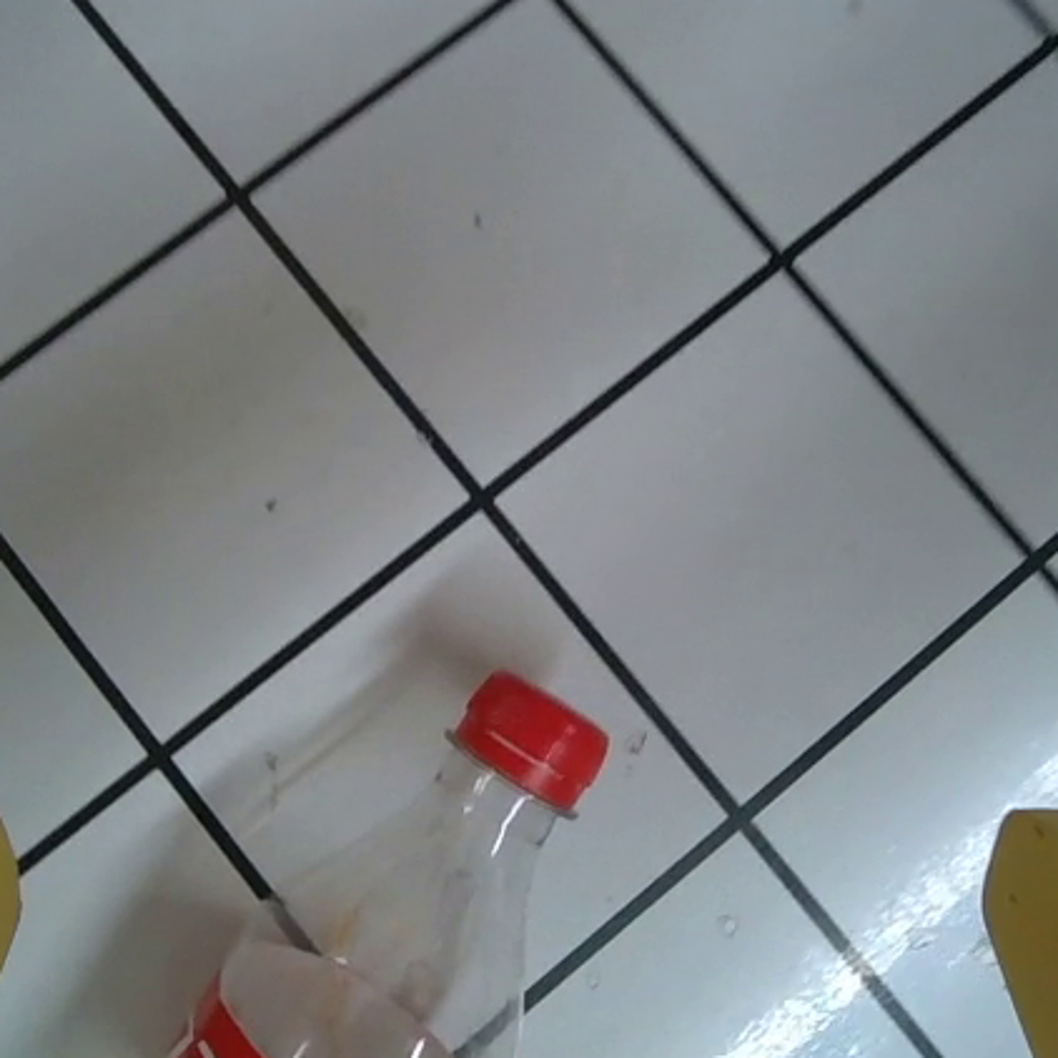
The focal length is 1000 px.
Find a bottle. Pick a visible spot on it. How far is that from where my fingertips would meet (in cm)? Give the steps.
Where the fingertips would meet: at (501, 855), depth ≈ 9.4 cm
Bottle: at (377, 979), depth ≈ 23.3 cm
Ahead = object depth − fingertip depth = 23.3 − 9.4 = 13.9 cm
Right of the fingertips ≈ -2.7 cm
Down from the fingertips ≈ 8.0 cm
Total distance = √(ahead² + right² + down²) = √(13.9² + (-2.7)² + 8.0²) = 16.3 cm
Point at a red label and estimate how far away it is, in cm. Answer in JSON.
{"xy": [209, 1029], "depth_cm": 18.0}
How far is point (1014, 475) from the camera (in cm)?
25.2
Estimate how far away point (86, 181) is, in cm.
25.3
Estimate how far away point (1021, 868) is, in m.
0.090
